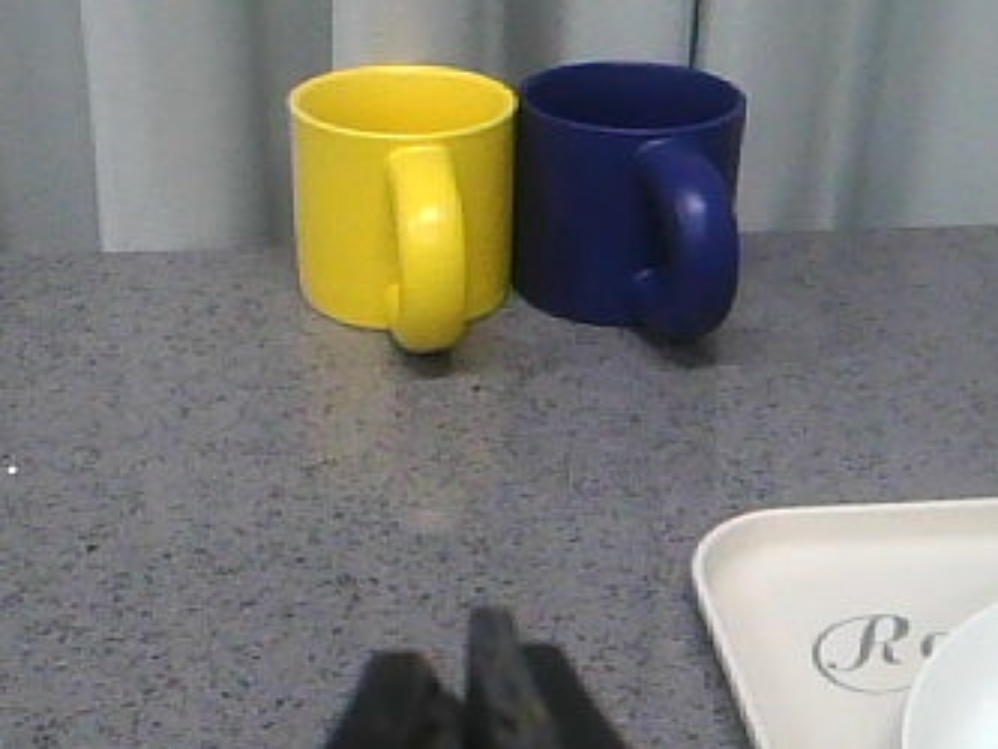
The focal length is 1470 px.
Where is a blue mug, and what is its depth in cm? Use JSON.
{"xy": [624, 145], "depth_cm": 53.8}
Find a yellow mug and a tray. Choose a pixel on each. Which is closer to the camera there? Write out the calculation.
Yellow mug: pixel (406, 148), depth ≈ 53.2 cm
Tray: pixel (825, 597), depth ≈ 42.4 cm
Compare the depths: 42.4 < 53.2
Closer to the camera: tray
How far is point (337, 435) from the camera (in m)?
0.508
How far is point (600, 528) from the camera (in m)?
0.456
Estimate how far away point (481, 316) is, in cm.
58.9
